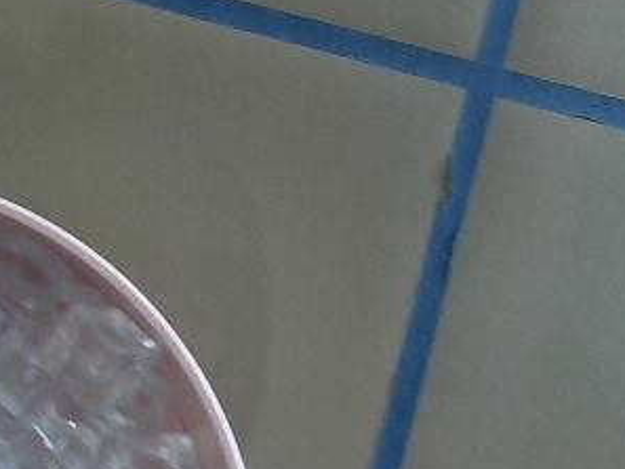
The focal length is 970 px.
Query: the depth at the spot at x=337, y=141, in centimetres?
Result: Somewhere near 34.2 centimetres.
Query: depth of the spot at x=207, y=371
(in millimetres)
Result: I'd say 341 millimetres.
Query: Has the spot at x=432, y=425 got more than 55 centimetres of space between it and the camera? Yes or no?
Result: no
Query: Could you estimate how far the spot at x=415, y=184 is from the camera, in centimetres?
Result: 34.6 centimetres from the camera.
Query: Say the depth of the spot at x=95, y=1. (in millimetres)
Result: 330 millimetres from the camera.
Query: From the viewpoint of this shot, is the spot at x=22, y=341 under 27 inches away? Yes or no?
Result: yes
